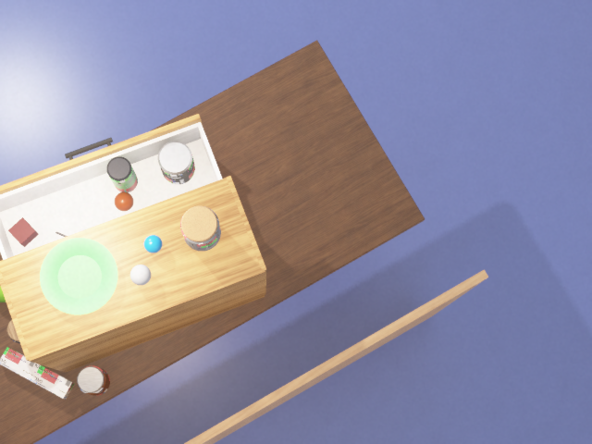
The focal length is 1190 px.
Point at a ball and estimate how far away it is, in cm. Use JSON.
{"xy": [141, 275], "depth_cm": 242.1}
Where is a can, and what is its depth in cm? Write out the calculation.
Pixel: (176, 162)
Endpoints: (160, 168), (193, 157)
Size in the image = sqrt((193 - 160)**2 + (168 - 157)**2) = 35 px
Real size ~ 7.3 cm
Distance = focal length * real size / size in the image = 1190 * 7.3 / 35 = 248.2 cm
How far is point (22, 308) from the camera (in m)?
2.444
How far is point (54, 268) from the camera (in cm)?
245.1
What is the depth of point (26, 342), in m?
2.432
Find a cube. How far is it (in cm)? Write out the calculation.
Pixel: (23, 232)
Endpoints: (14, 223), (31, 240)
Size in the image = sqrt((31 - 14)**2 + (240 - 223)**2) = 24 px
Real size ~ 5.1 cm
Distance = focal length * real size / size in the image = 1190 * 5.1 / 24 = 252.9 cm
